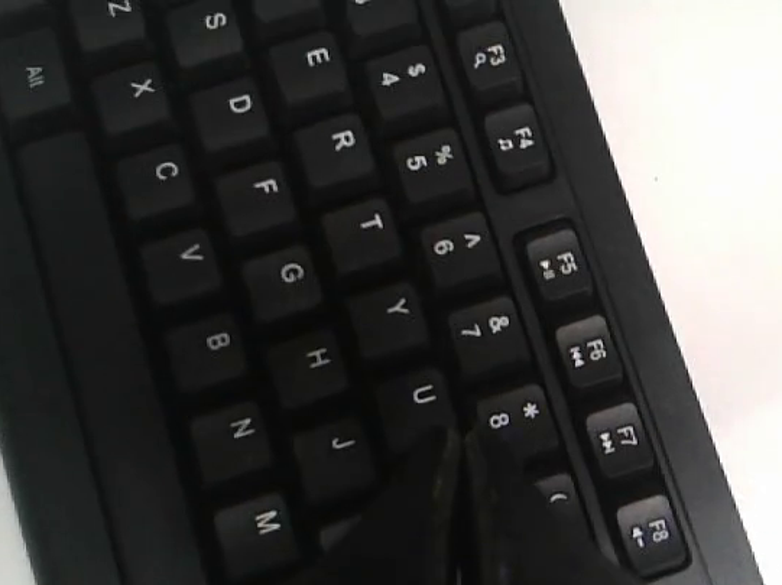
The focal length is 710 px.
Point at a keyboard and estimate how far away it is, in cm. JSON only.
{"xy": [317, 244], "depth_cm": 15.3}
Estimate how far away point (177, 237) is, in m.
0.151
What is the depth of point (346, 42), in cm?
15.7
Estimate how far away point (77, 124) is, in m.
0.155
